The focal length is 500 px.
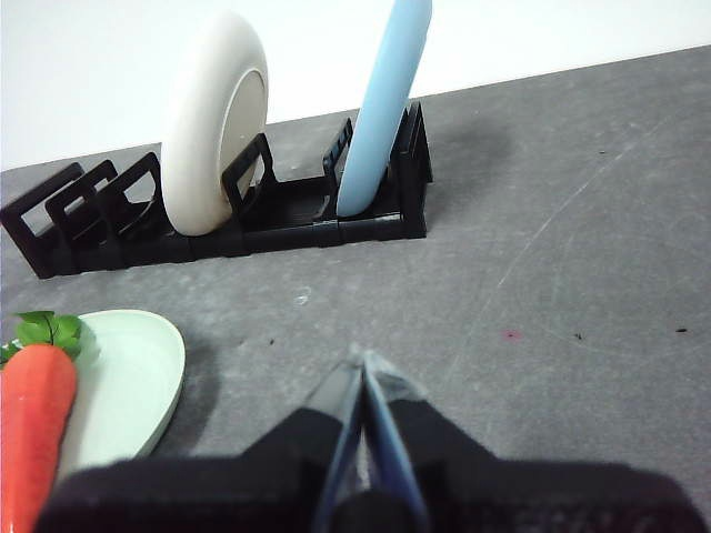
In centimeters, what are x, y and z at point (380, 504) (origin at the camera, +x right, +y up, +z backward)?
(0.3, -4.5, -9.4)

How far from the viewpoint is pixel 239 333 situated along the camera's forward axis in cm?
36.4

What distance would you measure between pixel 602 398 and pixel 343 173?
0.231 meters

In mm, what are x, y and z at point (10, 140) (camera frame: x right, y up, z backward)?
(-624, 220, -884)

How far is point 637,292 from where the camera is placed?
1.006ft

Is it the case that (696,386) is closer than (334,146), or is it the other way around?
(696,386)

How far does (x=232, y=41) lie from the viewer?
0.384 metres

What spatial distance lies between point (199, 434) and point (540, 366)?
199 mm

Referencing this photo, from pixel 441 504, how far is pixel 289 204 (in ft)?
1.544

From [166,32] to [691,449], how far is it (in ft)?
2.623

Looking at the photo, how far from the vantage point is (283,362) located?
1.074 ft

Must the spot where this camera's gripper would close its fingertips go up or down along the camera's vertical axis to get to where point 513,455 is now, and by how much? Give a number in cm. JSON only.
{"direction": "down", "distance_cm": 6.4}

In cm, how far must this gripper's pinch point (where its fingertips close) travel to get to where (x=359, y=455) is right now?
13.6

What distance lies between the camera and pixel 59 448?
0.295 meters

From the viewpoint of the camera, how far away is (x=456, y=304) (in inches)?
13.27

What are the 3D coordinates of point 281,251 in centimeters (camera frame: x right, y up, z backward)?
(-7.5, 1.2, -45.0)

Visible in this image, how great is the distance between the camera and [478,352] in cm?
29.7

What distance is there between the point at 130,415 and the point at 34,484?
63mm

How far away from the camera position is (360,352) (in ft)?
1.046

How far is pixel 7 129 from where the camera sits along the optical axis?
0.873 metres

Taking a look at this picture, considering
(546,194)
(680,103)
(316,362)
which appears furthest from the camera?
(680,103)

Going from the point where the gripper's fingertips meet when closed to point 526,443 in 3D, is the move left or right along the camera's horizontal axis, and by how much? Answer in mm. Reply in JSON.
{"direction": "right", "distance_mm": 77}

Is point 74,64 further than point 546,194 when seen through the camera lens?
Yes

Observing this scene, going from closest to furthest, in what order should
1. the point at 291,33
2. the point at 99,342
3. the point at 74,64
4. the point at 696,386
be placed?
the point at 696,386, the point at 99,342, the point at 291,33, the point at 74,64

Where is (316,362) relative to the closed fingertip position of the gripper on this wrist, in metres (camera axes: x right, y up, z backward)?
(-0.031, -0.037, -0.186)

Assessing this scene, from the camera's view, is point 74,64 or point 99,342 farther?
point 74,64
